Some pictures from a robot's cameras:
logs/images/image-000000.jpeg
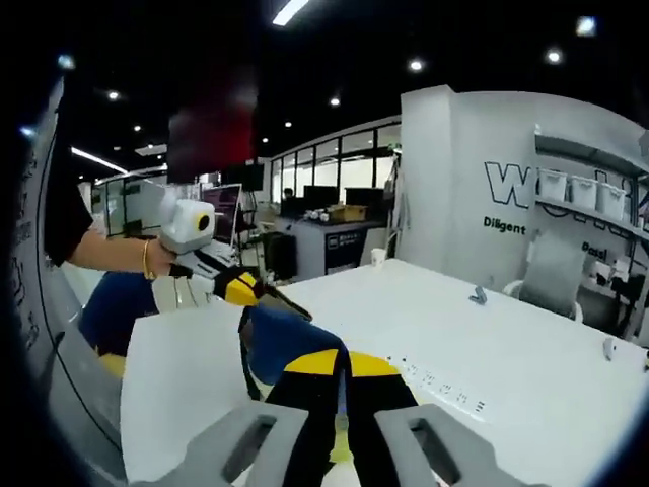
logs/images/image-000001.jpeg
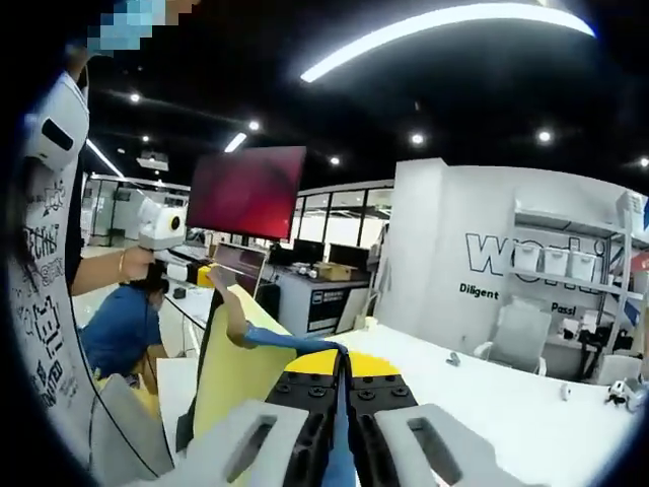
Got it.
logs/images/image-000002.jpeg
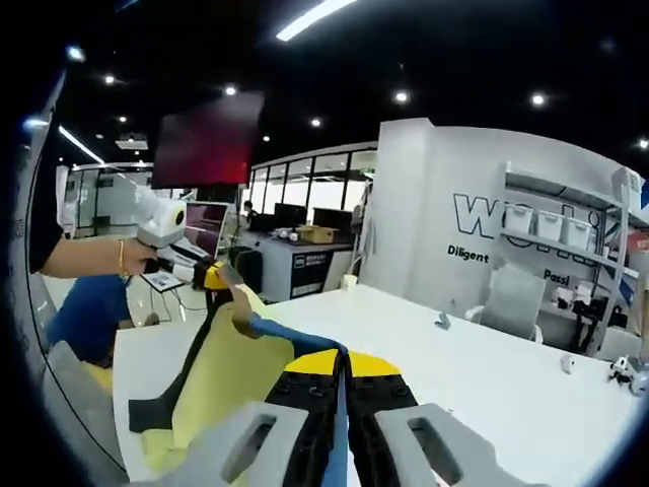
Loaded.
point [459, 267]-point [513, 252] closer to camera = point [513, 252]
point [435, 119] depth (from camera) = 237.2cm
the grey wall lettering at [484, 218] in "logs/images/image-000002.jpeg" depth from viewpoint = 211.4cm
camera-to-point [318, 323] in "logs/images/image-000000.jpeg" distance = 44.9cm
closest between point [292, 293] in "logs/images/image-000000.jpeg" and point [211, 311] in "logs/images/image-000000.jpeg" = point [211, 311] in "logs/images/image-000000.jpeg"
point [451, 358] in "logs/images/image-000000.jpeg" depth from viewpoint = 32.7cm
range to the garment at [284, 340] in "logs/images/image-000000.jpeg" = 13.4cm
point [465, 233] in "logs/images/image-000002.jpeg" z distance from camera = 228.4cm
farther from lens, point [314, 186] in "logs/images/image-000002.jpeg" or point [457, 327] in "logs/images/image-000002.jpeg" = point [314, 186] in "logs/images/image-000002.jpeg"
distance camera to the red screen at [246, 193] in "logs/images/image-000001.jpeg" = 88.2cm
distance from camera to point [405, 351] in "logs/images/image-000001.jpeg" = 95.0cm
